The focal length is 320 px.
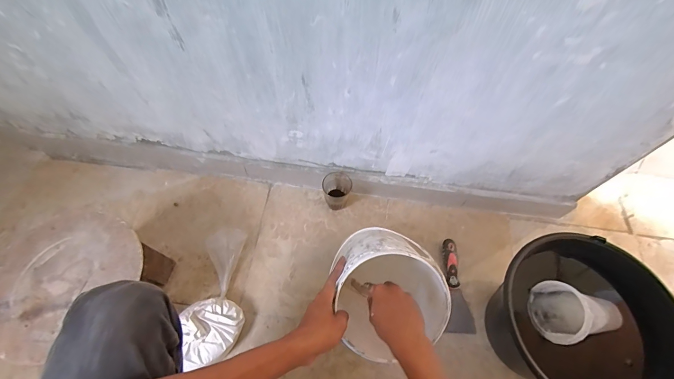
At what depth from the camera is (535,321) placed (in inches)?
20.95

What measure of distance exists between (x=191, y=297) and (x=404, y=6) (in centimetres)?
66.4

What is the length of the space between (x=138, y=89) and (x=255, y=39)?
0.279 m

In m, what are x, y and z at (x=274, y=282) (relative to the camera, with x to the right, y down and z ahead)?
(-0.136, 0.201, 0.693)

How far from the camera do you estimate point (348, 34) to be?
44.1 centimetres

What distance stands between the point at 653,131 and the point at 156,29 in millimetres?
790

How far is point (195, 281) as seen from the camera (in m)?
0.687

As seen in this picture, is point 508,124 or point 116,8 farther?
point 508,124

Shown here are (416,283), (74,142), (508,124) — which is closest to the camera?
(508,124)

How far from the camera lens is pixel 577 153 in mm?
588

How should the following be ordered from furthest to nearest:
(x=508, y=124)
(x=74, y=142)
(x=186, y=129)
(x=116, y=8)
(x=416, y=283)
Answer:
(x=74, y=142)
(x=186, y=129)
(x=416, y=283)
(x=508, y=124)
(x=116, y=8)

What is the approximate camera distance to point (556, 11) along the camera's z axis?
378 millimetres

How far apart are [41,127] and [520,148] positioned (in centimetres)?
104.1

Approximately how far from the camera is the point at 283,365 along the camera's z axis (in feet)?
1.254

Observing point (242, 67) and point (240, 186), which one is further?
point (240, 186)

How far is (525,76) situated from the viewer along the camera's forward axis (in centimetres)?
46.0

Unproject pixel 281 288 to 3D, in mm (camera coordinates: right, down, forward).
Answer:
(-120, 213, 688)

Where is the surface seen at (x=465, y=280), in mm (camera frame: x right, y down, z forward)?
(284, 200, 704)

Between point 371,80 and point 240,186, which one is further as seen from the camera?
point 240,186

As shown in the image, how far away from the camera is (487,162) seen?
0.643 meters

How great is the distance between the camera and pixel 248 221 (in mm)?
742

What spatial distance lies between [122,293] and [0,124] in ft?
2.422

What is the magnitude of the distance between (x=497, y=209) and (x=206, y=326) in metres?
0.692
